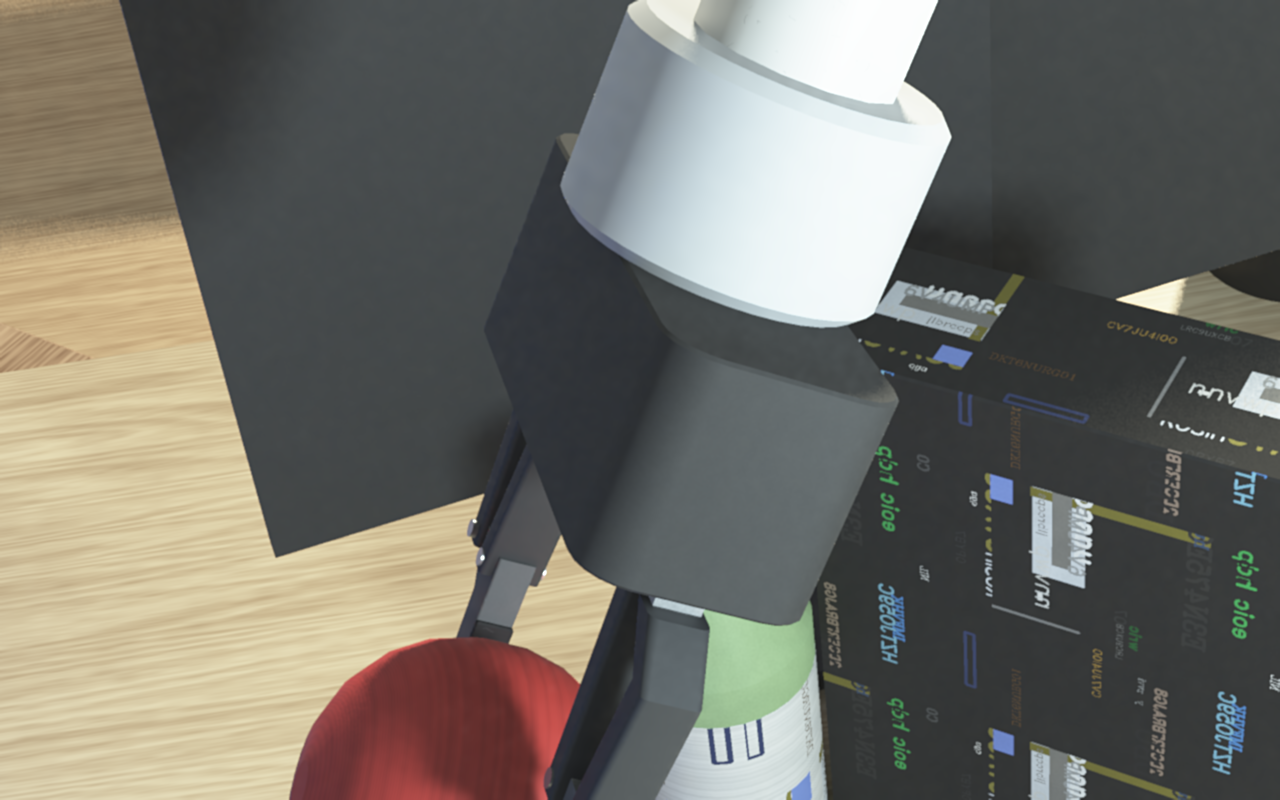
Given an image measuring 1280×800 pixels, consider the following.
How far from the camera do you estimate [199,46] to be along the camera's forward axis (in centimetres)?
75.2

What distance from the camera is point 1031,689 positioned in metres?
0.758

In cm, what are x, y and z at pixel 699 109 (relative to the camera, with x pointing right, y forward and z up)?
(1.1, 46.2, 5.6)

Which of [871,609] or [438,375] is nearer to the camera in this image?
[871,609]

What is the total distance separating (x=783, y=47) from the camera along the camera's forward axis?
1.534ft

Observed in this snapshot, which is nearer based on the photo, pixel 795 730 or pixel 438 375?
pixel 795 730

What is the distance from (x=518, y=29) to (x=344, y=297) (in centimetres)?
11.4

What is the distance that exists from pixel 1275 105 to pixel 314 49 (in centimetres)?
37.9

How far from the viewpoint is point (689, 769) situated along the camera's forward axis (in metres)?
0.786

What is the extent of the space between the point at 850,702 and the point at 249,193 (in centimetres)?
26.3

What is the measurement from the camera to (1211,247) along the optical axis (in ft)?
3.122

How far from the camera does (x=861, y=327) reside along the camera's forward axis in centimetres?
72.2

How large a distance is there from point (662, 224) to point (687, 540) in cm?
6.3

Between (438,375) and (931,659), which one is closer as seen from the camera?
(931,659)

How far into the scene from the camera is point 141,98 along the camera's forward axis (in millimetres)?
2963

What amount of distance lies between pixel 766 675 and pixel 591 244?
293 mm

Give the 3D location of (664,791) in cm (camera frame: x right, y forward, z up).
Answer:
(0.8, 80.1, -13.1)

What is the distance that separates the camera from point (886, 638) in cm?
77.9

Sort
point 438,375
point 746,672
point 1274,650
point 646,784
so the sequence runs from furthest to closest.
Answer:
point 438,375 → point 746,672 → point 1274,650 → point 646,784

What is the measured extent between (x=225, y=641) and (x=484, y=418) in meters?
0.164

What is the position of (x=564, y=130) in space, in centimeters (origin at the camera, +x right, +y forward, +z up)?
(-2.6, 81.6, 9.2)

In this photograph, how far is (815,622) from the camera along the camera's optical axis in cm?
92.3

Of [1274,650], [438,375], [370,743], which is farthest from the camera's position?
[438,375]
